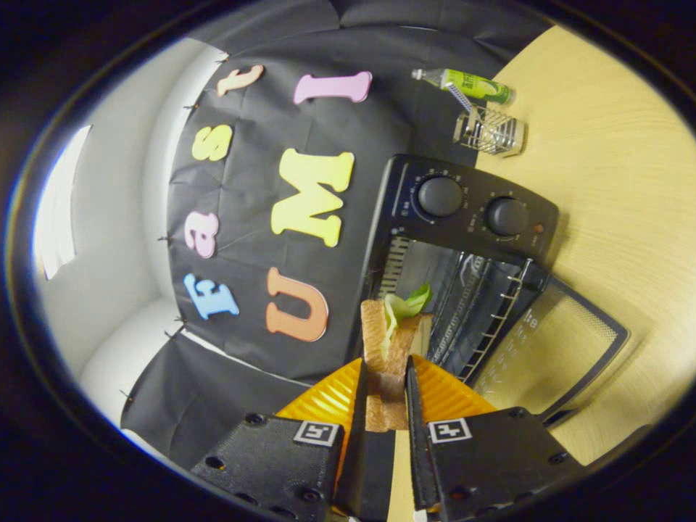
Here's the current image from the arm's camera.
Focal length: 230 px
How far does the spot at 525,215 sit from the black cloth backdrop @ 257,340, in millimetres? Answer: approximately 1061 mm
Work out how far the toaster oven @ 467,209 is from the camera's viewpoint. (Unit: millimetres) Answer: approximately 165 mm
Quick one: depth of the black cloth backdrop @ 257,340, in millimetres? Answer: approximately 931 mm
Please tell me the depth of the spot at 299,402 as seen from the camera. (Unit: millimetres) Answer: approximately 89 mm
